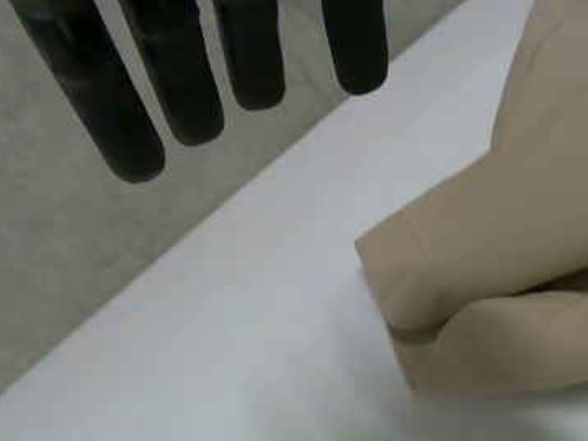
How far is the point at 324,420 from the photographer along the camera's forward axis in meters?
0.290

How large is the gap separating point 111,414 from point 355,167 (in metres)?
0.251

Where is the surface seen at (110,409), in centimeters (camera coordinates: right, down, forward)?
(-12.5, 12.9, 44.2)

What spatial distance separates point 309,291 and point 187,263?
0.670 ft

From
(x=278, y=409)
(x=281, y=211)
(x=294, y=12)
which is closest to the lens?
(x=278, y=409)

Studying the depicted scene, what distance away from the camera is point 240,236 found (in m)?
0.542

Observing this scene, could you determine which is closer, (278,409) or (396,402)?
(396,402)

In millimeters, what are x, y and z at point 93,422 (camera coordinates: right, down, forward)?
(-136, 138, 443)

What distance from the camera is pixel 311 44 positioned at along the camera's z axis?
0.649m

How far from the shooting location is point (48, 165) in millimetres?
594

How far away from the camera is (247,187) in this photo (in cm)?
64.1

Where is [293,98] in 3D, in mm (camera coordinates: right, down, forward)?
(1, -121, 654)

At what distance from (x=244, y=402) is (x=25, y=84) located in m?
0.371

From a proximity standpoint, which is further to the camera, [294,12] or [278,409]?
[294,12]

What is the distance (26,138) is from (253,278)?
263mm

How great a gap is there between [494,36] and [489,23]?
0.140ft

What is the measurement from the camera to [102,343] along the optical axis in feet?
1.805

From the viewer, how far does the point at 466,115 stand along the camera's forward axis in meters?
0.452

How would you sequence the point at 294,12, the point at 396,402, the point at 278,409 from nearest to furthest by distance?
the point at 396,402 → the point at 278,409 → the point at 294,12

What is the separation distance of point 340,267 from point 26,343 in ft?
1.208

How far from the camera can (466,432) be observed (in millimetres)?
233

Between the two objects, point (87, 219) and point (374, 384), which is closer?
point (374, 384)

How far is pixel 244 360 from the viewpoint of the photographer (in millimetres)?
379
